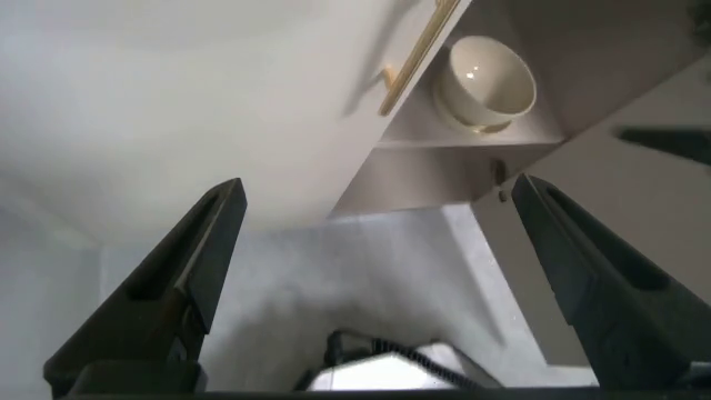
Taking depth into account, the point at (633, 306) and the handle at (413, 58) are 10.5 in apart.
The bowl at (492, 76) lies at roughly 23.7 in from the camera.
A straight line from the bowl at (492, 76) to the point at (19, 363) would be 30.2 in long.
distance from the point at (70, 70) to the point at (86, 60) is roughly 0.7 in
